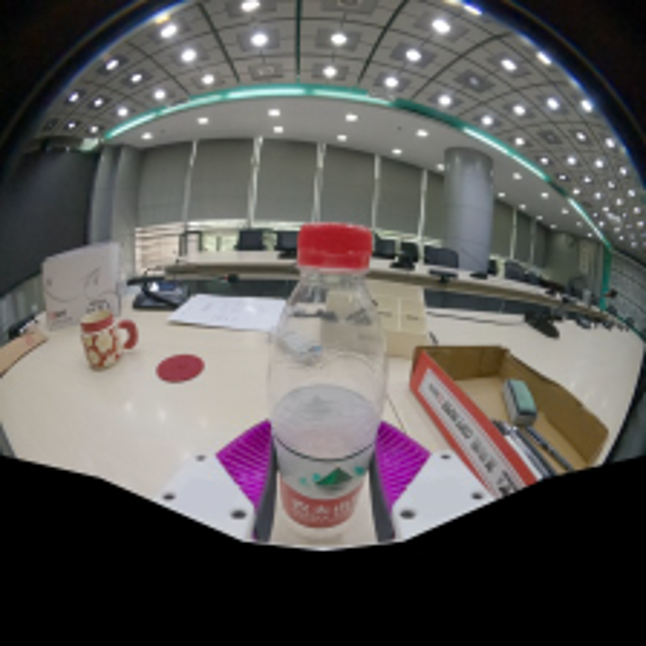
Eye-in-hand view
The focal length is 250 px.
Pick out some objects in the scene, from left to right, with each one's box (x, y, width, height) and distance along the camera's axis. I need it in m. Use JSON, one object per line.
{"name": "red round coaster", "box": [156, 355, 49, 29], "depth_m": 0.380}
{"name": "white paper sheet", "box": [167, 294, 119, 38], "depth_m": 0.635}
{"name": "black office chair", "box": [234, 231, 31, 20], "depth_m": 4.523}
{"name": "black office chair", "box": [277, 231, 23, 20], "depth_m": 4.832}
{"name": "beige box", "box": [366, 280, 64, 78], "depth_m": 0.539}
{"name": "black office chair", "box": [372, 236, 23, 24], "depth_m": 5.188}
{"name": "black office chair", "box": [401, 242, 17, 20], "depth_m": 5.574}
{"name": "black office chair", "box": [424, 245, 35, 23], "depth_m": 3.110}
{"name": "black office chair", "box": [505, 260, 20, 23], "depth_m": 3.143}

